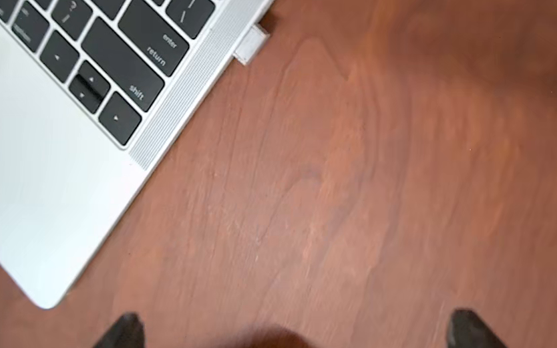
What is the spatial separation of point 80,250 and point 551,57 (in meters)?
0.21

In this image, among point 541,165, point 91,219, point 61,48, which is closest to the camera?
point 541,165

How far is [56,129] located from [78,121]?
0.044 feet

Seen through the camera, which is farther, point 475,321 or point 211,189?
point 211,189

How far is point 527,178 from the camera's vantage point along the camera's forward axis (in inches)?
6.23

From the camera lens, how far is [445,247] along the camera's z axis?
176 mm

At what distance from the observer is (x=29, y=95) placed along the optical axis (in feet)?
0.70

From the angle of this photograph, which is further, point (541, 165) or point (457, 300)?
point (457, 300)

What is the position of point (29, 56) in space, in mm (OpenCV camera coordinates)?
(-115, -52, 208)

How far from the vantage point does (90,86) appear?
20.1 cm

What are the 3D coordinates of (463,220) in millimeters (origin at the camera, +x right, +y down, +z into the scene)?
(69, 15, 170)

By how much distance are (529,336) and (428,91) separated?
93 mm

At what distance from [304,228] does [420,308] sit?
0.05 m

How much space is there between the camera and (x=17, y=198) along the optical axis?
0.23 m

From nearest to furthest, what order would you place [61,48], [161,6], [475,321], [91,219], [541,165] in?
[475,321] < [541,165] < [161,6] < [61,48] < [91,219]

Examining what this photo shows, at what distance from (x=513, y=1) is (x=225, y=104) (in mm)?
116

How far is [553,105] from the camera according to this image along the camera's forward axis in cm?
14.8

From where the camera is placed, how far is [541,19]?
141 millimetres

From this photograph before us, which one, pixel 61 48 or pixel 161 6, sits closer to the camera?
pixel 161 6

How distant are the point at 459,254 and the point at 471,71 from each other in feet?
0.21

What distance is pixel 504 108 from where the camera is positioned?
0.15m

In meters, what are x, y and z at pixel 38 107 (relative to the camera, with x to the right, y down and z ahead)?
(-0.111, -0.030, 0.214)

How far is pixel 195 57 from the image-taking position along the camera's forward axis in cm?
17.9
